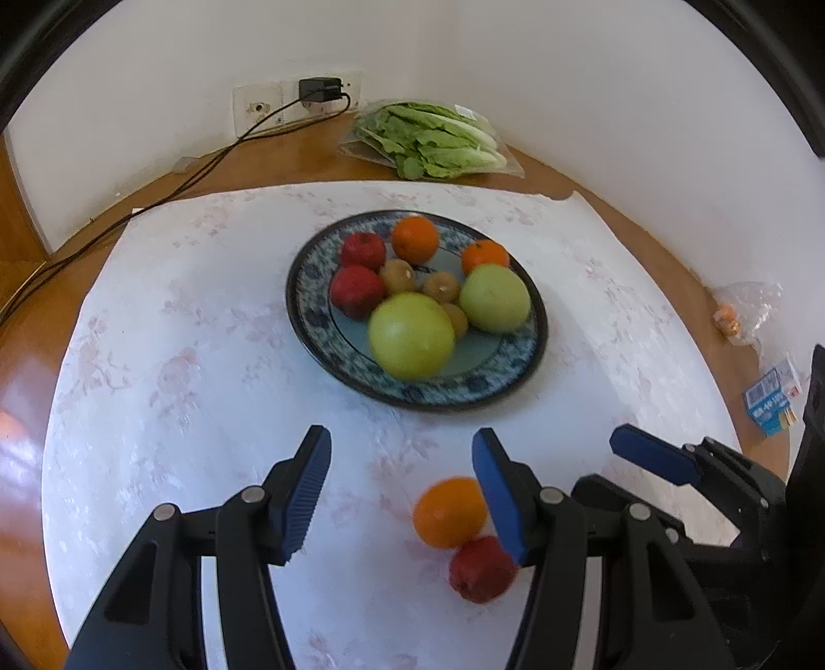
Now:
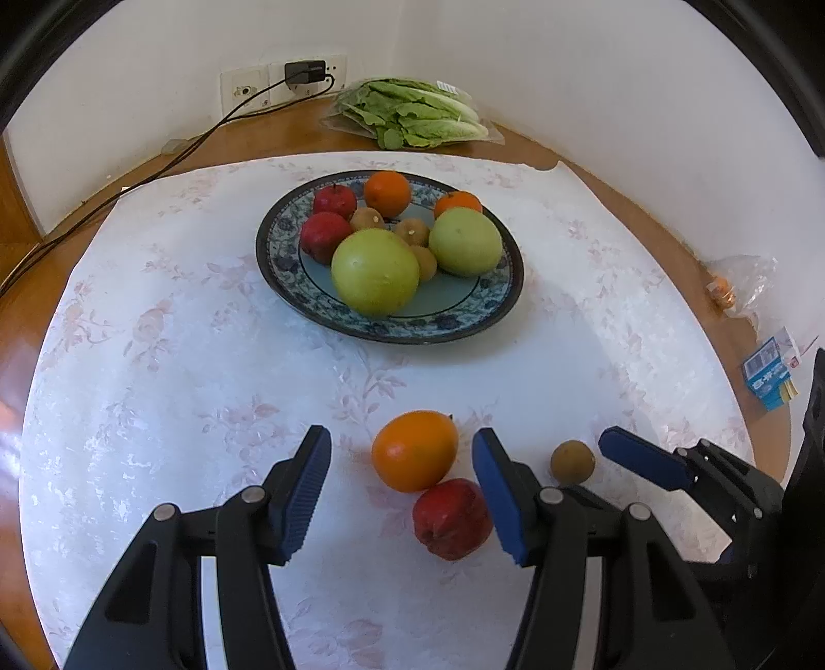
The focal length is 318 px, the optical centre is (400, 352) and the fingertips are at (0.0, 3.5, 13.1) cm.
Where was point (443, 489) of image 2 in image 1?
[476, 546]
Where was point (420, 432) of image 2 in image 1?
[459, 499]
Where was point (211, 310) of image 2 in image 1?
[240, 363]
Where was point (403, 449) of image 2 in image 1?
[444, 515]
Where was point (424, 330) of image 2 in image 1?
[456, 393]
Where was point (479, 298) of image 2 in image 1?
[506, 355]
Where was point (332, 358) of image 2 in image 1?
[368, 420]
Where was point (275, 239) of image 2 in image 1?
[303, 289]
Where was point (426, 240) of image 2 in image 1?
[457, 297]
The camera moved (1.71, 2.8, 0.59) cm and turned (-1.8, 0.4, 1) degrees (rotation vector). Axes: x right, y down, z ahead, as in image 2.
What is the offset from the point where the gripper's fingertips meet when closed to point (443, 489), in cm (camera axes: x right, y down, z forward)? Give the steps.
Match in image 1: (476, 546)
Lens distortion: too large to triangulate
Depth by eye ≈ 11.2 cm
Right of the camera ≈ 1.6 cm
Down from the camera ≈ 5.2 cm
Offset = (right, down, depth) - fingertips = (1.6, 5.2, 11.2) - (0.0, 3.5, 13.1) = (1.6, 1.7, -1.9) cm
Would closing now pinch that exact spot? maybe
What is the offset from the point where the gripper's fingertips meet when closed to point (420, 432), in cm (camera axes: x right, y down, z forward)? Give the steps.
Match in image 1: (459, 499)
Lens distortion: too large to triangulate
Depth by eye ≈ 12.0 cm
Right of the camera = (x - centre x) · depth / focal length = (420 - 400) · 12.0 / 318 = 0.8 cm
Down from the camera = (y - centre y) · depth / focal length = (432 - 352) · 12.0 / 318 = 3.0 cm
Offset = (right, down, depth) - fingertips = (0.8, 3.0, 12.0) - (0.0, 3.5, 13.1) = (0.8, -0.5, -1.1) cm
Would closing now pinch that exact spot? yes
